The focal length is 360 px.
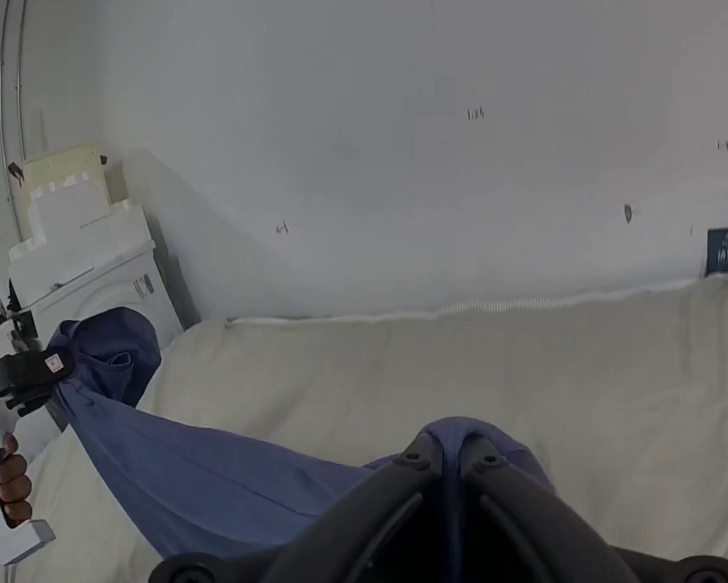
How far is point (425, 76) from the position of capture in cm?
75.6

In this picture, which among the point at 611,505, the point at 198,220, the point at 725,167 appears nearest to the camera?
the point at 611,505

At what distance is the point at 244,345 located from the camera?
972mm

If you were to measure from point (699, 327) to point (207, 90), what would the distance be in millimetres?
1487

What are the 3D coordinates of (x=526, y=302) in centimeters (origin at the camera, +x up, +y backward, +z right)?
(-2.8, -77.6, 37.4)

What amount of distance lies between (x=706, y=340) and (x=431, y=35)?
0.879 meters

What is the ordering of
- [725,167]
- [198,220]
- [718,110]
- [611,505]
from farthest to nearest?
1. [198,220]
2. [725,167]
3. [718,110]
4. [611,505]

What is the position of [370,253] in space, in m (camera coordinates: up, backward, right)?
(0.107, -1.016, 0.016)

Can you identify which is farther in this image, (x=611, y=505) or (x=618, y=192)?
(x=618, y=192)

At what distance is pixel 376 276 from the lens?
3.412ft

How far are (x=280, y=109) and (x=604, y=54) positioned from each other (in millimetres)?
861

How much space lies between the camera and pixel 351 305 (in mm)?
1121

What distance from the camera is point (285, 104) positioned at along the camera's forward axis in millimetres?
946

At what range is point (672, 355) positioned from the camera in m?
0.430

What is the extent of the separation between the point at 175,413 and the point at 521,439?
711 mm

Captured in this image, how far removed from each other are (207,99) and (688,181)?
1428 mm

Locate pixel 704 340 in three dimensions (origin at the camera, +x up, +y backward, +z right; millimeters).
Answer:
(-93, -418, 569)

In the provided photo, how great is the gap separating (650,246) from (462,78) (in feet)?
2.030

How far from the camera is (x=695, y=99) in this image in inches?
19.16

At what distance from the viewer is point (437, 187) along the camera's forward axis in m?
0.858

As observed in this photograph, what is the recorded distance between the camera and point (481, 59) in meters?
0.684

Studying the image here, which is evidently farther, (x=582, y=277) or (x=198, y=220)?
(x=198, y=220)

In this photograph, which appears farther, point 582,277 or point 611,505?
point 582,277
